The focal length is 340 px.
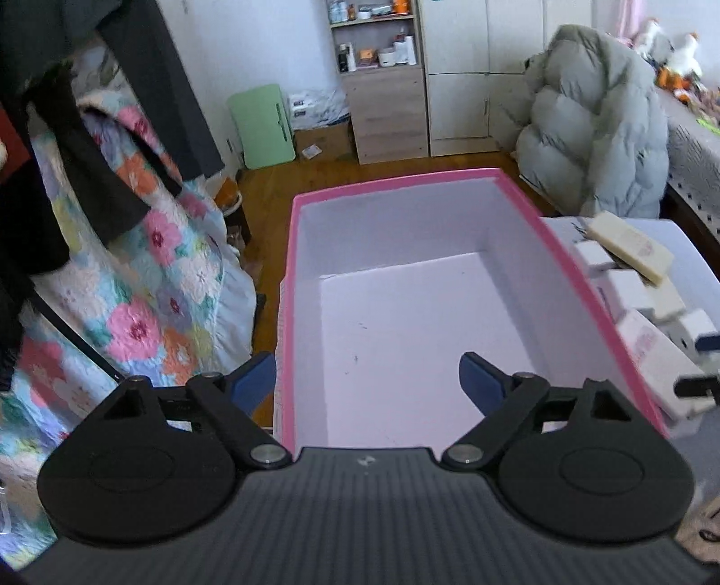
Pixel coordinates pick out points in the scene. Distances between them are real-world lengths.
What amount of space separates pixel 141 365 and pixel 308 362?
630mm

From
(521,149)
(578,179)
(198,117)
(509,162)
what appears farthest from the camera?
(509,162)

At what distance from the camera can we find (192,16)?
1.43 metres

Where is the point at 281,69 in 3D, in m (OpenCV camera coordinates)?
(-0.534, -1.341, 1.817)

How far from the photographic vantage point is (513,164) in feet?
6.00

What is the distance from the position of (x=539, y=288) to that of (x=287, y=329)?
20.9cm

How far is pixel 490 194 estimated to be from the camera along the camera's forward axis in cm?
32.3

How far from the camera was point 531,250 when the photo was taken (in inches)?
10.55

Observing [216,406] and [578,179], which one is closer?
[216,406]

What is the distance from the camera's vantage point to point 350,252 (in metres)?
0.36

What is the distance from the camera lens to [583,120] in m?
0.76

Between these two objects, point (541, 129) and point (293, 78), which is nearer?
point (541, 129)

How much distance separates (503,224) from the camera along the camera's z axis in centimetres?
31.6

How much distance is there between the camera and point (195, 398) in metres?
0.08

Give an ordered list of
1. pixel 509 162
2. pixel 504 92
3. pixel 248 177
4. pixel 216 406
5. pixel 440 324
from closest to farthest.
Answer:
pixel 216 406 < pixel 440 324 < pixel 504 92 < pixel 509 162 < pixel 248 177

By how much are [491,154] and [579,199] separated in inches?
48.67

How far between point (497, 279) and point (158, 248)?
0.89 m

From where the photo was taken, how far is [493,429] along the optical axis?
65 millimetres

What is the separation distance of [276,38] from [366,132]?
866mm

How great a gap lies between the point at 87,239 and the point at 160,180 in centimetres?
37.9

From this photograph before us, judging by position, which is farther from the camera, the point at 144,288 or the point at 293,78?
the point at 293,78

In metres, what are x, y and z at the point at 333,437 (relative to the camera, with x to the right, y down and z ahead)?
(-0.025, 0.129, 0.251)

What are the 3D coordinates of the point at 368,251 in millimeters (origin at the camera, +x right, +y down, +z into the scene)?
(5, -28, 366)
